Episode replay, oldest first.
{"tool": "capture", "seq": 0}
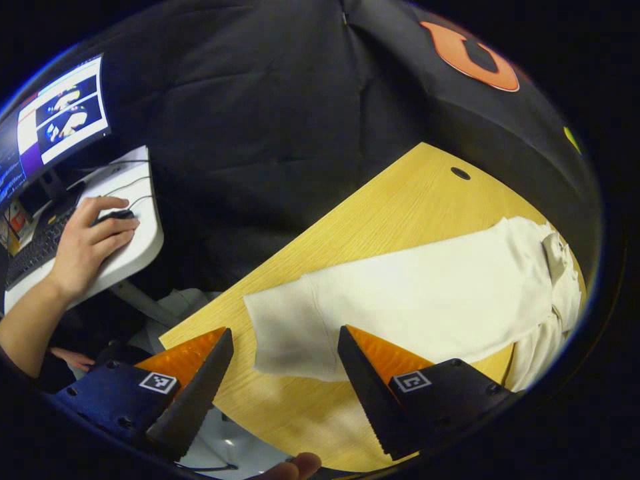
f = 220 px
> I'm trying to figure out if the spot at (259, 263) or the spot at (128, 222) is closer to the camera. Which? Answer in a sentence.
That's the spot at (128, 222).
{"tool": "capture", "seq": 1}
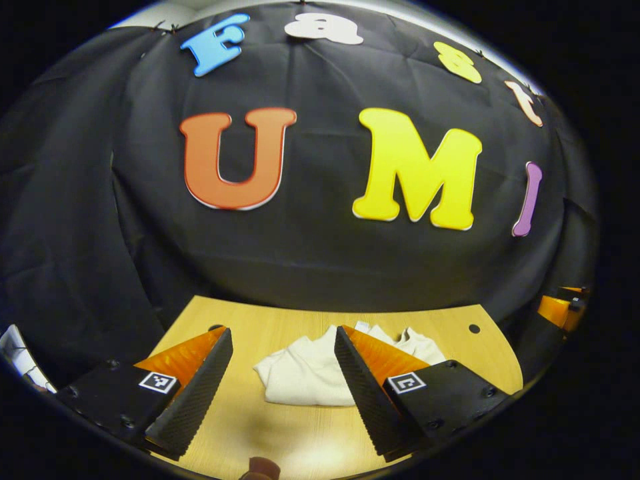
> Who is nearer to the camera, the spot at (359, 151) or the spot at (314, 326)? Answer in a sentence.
The spot at (359, 151) is nearer the lens.
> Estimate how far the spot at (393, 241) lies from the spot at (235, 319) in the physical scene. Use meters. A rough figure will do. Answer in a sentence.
That's roughly 0.44 meters.
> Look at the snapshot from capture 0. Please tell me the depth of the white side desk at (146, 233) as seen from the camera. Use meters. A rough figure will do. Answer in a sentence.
The camera is 0.19 meters from the white side desk at (146, 233).
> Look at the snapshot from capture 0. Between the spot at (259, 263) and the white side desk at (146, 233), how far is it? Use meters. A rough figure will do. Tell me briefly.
approx 0.79 meters
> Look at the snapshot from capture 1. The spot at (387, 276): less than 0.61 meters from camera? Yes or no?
yes
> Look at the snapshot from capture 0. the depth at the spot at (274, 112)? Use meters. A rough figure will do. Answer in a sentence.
It's 0.51 meters away.
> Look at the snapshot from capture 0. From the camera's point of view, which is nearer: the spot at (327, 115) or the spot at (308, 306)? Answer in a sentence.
The spot at (308, 306) is closer.
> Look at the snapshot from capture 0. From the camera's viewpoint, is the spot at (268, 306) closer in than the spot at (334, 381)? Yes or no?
no
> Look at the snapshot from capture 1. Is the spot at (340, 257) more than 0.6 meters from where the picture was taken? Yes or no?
no
